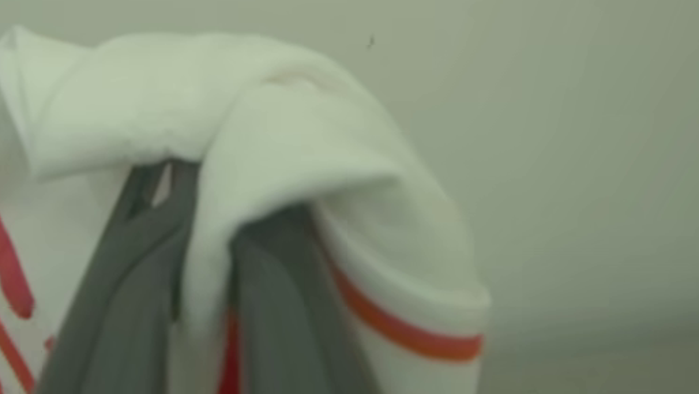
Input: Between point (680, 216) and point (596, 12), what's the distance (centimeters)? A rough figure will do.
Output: 22 centimeters
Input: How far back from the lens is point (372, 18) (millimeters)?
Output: 437 millimeters
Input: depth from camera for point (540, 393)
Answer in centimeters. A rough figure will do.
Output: 50 centimeters
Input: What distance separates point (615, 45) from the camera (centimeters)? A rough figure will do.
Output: 51 centimeters
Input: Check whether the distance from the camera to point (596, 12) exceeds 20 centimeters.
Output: yes
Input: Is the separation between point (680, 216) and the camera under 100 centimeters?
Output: yes
